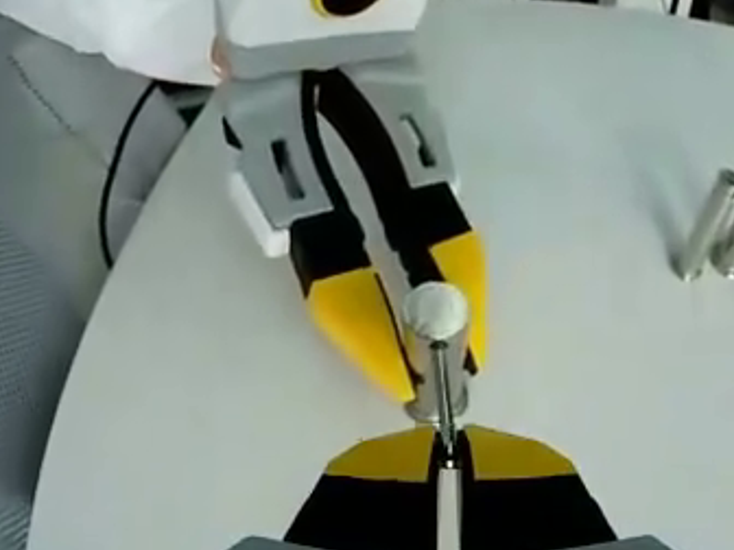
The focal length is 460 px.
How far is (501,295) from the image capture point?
20.2 centimetres

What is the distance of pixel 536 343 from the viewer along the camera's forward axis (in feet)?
0.61

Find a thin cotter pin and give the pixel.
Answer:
[446,398]

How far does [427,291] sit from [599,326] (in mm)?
104

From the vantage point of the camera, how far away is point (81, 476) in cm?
16.2

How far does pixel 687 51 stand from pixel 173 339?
0.52 meters

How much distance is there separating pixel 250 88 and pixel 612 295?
180 millimetres

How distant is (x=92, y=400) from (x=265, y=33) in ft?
0.58

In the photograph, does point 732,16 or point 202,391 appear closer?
point 202,391

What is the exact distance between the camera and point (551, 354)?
0.18m

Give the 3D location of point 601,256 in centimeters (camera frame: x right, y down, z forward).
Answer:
(11.6, -0.7, 20.9)

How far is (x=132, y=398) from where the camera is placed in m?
0.19

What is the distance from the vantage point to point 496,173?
255 millimetres

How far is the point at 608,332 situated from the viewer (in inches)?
7.18

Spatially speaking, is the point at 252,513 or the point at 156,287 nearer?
the point at 252,513

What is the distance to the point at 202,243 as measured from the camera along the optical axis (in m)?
0.24

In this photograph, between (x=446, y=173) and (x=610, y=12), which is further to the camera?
(x=610, y=12)

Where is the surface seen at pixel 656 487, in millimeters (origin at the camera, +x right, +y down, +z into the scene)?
(104, 84, 136)
